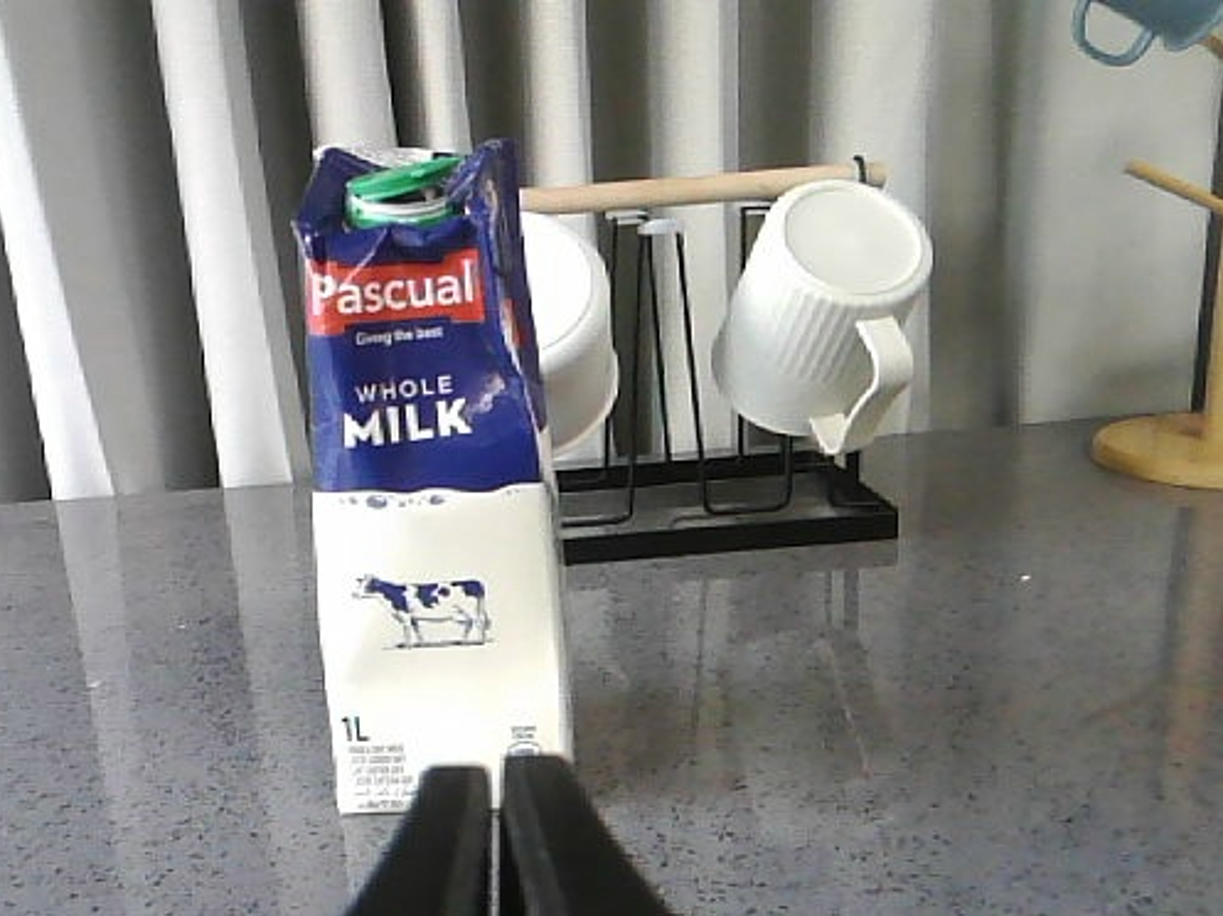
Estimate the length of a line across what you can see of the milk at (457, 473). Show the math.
Real span: about 6.5 cm
Edge pixels: (316, 483), (550, 468)
Span in pixels = sqrt((550 - 316)^2 + (483 - 468)^2) = 234 px
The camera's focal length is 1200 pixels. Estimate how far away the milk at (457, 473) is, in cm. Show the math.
Depth = focal length * real span / span in pixels = 1200 * 6.5 / 234 = 33.3 cm
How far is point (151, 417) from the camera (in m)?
0.766
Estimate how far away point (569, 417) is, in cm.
56.1
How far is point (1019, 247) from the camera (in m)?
0.776
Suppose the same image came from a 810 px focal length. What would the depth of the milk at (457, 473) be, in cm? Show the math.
Depth = focal length * real span / span in pixels = 810 * 6.5 / 234 = 22.5 cm
